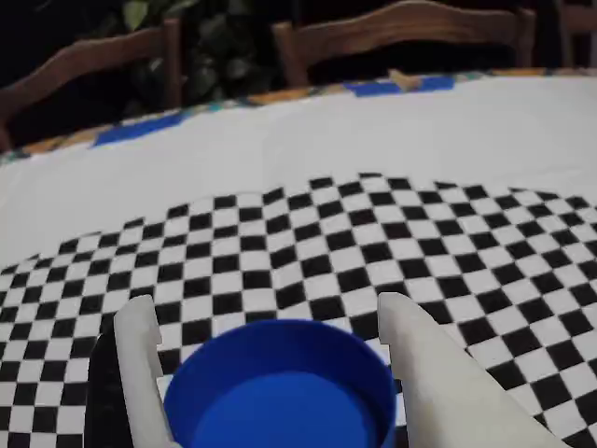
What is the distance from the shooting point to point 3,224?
424mm

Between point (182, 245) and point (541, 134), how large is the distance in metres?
0.365

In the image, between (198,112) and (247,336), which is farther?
(198,112)

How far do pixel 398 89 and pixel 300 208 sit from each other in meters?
0.280

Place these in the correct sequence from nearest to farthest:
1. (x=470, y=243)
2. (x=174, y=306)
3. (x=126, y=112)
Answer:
(x=174, y=306)
(x=470, y=243)
(x=126, y=112)

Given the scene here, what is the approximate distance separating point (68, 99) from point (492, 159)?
914 mm

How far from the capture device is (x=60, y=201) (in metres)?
0.450

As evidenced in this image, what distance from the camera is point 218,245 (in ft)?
1.204

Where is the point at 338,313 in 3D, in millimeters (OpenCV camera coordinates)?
(2, 55, 300)

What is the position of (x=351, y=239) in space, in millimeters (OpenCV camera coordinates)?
(11, 13, 355)

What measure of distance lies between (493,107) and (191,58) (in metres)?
0.686

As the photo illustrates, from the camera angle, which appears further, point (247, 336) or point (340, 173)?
point (340, 173)

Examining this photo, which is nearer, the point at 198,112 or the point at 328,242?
the point at 328,242

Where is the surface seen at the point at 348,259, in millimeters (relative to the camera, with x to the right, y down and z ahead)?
(8, 26, 338)

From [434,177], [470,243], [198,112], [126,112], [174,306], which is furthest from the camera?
[126,112]

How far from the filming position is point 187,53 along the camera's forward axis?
989 millimetres

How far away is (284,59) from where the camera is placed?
0.662 m

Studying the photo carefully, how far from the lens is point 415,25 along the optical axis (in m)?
0.665

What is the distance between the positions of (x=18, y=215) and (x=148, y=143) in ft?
0.585

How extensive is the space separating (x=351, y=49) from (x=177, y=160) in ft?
1.032

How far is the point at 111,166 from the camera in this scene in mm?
502

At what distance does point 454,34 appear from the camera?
67.3 centimetres

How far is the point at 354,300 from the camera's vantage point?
0.307m
